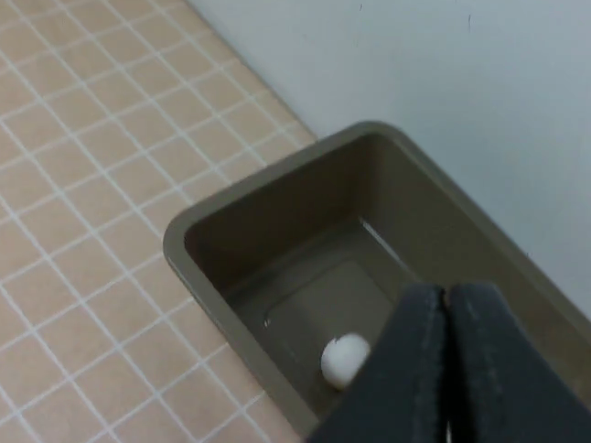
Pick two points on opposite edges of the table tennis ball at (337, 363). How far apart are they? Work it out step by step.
Actual span ≈ 4.1 cm
Endpoints: (327, 381), (357, 334)
Span in pixels = √((357 - 327)² + (381 - 334)²) = 56 px
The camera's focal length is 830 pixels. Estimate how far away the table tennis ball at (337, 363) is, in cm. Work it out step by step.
Distance = focal length · actual span / span in pixels = 830 · 4.1 / 56 = 60.8 cm
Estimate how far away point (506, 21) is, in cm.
58.1
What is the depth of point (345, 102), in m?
0.759
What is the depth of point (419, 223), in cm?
71.0
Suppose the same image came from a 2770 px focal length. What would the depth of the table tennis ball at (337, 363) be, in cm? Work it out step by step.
Distance = focal length · actual span / span in pixels = 2770 · 4.1 / 56 = 202.8 cm
